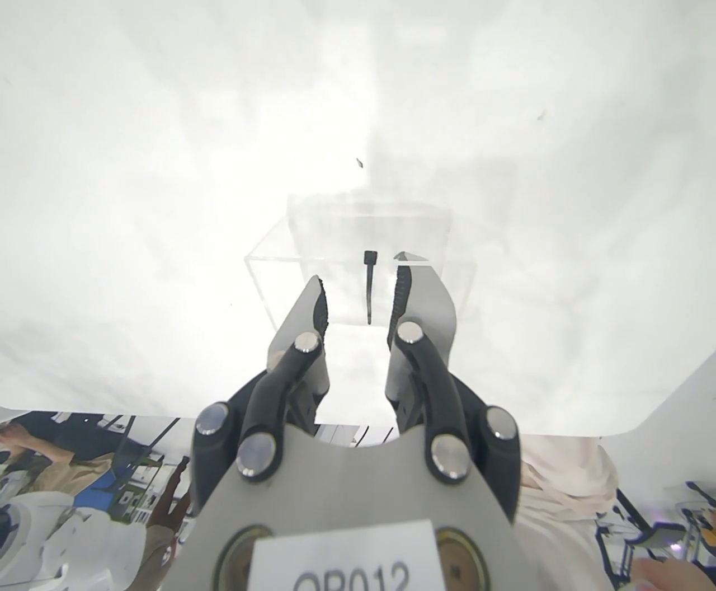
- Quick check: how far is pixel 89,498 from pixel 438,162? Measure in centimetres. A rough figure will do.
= 283
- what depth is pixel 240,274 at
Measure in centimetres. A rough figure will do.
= 17
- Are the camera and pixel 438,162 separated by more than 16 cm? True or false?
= false
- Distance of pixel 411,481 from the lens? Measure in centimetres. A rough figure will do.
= 6
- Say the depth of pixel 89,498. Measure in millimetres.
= 1632
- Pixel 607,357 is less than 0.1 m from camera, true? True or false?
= false
